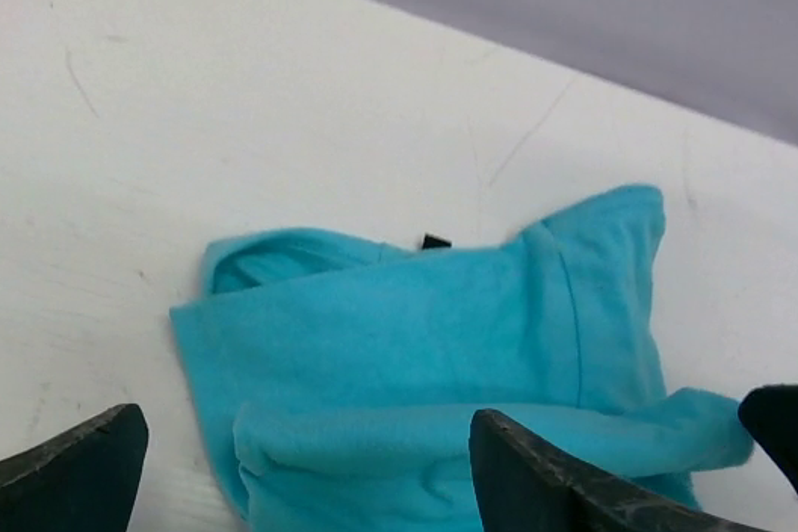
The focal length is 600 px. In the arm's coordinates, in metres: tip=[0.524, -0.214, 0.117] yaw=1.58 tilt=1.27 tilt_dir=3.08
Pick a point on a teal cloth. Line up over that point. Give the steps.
Teal cloth: at (342, 355)
Where the gripper would land: (266, 475)
Gap right in the picture ≈ 0.029 m
Gap up in the picture ≈ 0.051 m
Picture right, in the arm's axes = (cos(yaw), sin(yaw)) = (cos(1.58), sin(1.58)) = (-0.009, 1.000)
Picture up, in the arm's axes = (-sin(yaw), cos(yaw)) = (-1.000, -0.009)
Move = gap right × picture right + gap up × picture up = 0.029 × (-0.009, 1.000) + 0.051 × (-1.000, -0.009) = (-0.051, 0.029) m
New position = tip + move = (0.524, -0.214) + (-0.051, 0.029) = (0.473, -0.185) m
Distance to move = √((-0.051)² + 0.029²) = 0.059 m
Lined up before the move (within 0.02 m)? 0.059 ≥ 0.02, so no
